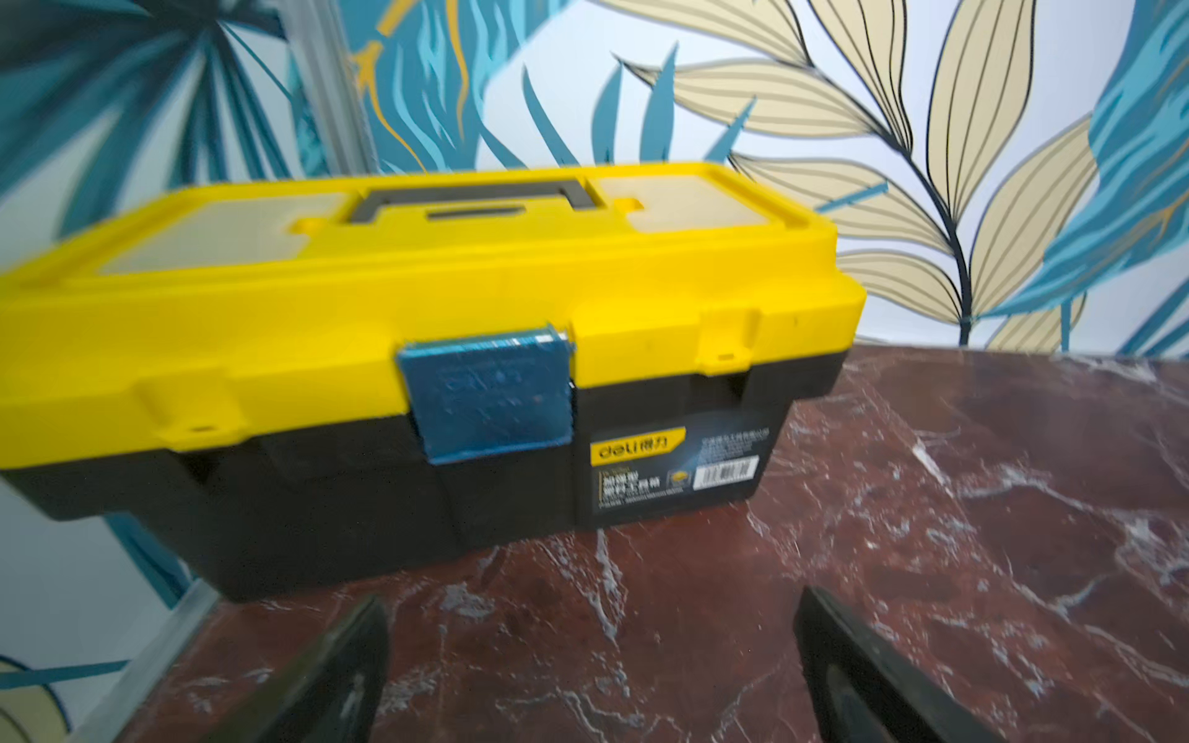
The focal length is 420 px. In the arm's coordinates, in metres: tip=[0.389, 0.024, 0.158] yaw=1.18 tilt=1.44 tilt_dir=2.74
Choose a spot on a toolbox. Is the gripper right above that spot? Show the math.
Toolbox: at (361, 378)
Going straight down, the gripper lands: below the image
Offset right in the image: about -0.086 m
Offset up in the image: about 0.076 m
Image right, in the arm's axes = (cos(yaw), sin(yaw)) = (cos(1.18), sin(1.18)) = (0.381, 0.925)
Image up, in the arm's axes = (-sin(yaw), cos(yaw)) = (-0.925, 0.381)
Move = offset right * image right + offset up * image up = -0.086 * (0.381, 0.925) + 0.076 * (-0.925, 0.381) = (-0.103, -0.051) m
Target = tip + move = (0.389, 0.024) + (-0.103, -0.051) = (0.286, -0.027) m
Distance to move = sqrt((-0.103)^2 + (-0.051)^2) = 0.115 m
Lined up (within 0.02 m)? 0.115 >= 0.02, so no
